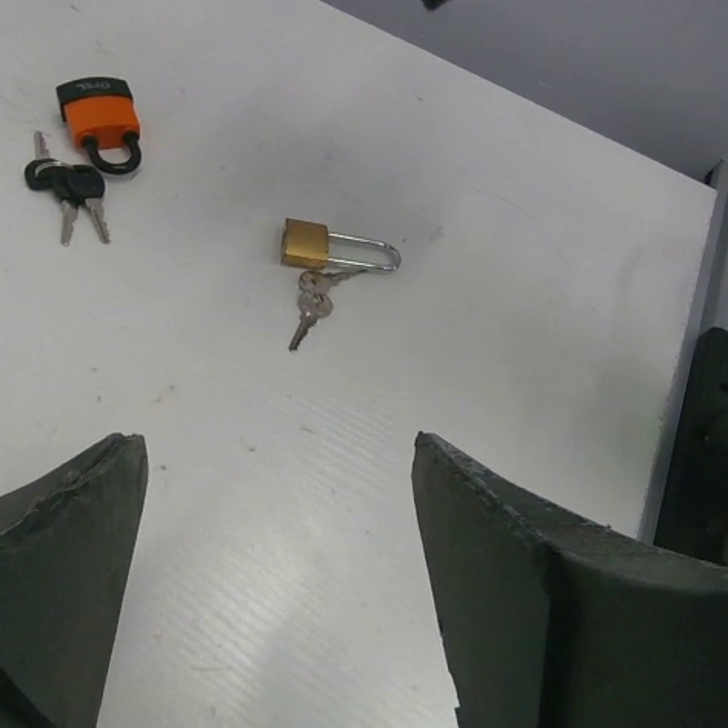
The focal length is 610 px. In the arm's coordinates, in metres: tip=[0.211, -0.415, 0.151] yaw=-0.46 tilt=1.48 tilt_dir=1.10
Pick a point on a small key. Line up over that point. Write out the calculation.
Small key: at (314, 307)
Where the gripper would land: (225, 589)
Error right in the picture ~ 0.039 m
Error up in the picture ~ 0.157 m
Picture right, in the arm's axes = (cos(yaw), sin(yaw)) = (cos(-0.46), sin(-0.46)) = (0.896, -0.444)
Picture up, in the arm's axes = (-sin(yaw), cos(yaw)) = (0.444, 0.896)
Move = error right * picture right + error up * picture up = 0.039 * (0.896, -0.444) + 0.157 * (0.444, 0.896) = (0.105, 0.123) m
Goal = tip + move = (0.211, -0.415) + (0.105, 0.123) = (0.316, -0.292) m
Length of the move = sqrt(0.105**2 + 0.123**2) = 0.162 m
Lined up to begin with (within 0.02 m)? 0.162 >= 0.02, so no
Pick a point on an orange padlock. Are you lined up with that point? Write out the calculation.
Orange padlock: at (96, 103)
Where the gripper would land: (225, 589)
Error right in the picture ~ -0.103 m
Error up in the picture ~ 0.280 m
Picture right, in the arm's axes = (cos(yaw), sin(yaw)) = (cos(-0.46), sin(-0.46)) = (0.896, -0.444)
Picture up, in the arm's axes = (-sin(yaw), cos(yaw)) = (0.444, 0.896)
Move = error right * picture right + error up * picture up = -0.103 * (0.896, -0.444) + 0.280 * (0.444, 0.896) = (0.032, 0.297) m
Goal = tip + move = (0.211, -0.415) + (0.032, 0.297) = (0.243, -0.118) m
Length of the move = sqrt(0.032**2 + 0.297**2) = 0.299 m
Lined up (within 0.02 m)? 0.299 >= 0.02, so no
